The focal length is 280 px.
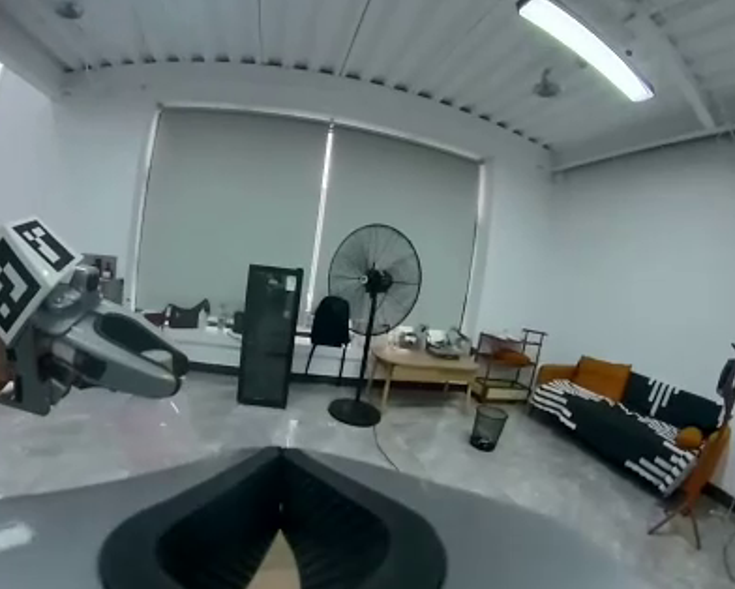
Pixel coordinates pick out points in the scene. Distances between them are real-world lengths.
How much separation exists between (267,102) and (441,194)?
1997 millimetres

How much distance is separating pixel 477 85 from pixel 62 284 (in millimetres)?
3162

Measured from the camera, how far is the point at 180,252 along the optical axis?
226.2 cm

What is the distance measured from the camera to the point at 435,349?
279.2 centimetres

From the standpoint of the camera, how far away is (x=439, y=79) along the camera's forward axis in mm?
2326

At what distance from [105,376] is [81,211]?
3.027 metres

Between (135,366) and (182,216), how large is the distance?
2.711m

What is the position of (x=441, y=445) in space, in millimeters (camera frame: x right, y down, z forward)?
(569, 1052, 1921)

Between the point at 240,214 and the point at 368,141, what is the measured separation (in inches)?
58.49

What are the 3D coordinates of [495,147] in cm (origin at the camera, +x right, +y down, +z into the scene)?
(147.0, -159.2, 300.1)

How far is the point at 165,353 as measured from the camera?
206 millimetres

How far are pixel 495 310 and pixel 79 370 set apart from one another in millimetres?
3440

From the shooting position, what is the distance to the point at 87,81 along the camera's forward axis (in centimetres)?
153.5

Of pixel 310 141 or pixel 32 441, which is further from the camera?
pixel 310 141

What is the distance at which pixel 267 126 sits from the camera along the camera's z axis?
2.440 metres

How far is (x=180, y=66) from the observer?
1854 millimetres

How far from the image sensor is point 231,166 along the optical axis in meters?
2.365

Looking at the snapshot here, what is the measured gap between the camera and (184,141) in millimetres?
2191

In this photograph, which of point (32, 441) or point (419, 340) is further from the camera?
point (419, 340)

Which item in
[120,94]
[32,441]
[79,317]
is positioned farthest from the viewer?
[120,94]

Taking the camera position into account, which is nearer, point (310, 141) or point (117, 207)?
point (117, 207)

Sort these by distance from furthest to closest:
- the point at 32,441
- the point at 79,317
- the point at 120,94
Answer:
1. the point at 120,94
2. the point at 32,441
3. the point at 79,317

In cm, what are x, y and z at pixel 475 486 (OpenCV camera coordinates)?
(68.7, 108.7, 148.7)
